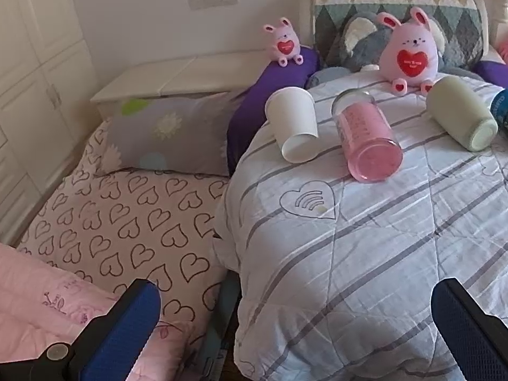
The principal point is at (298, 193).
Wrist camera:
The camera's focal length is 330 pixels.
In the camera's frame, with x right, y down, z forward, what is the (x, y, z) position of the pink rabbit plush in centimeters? (21.1, -24.9, 53.1)
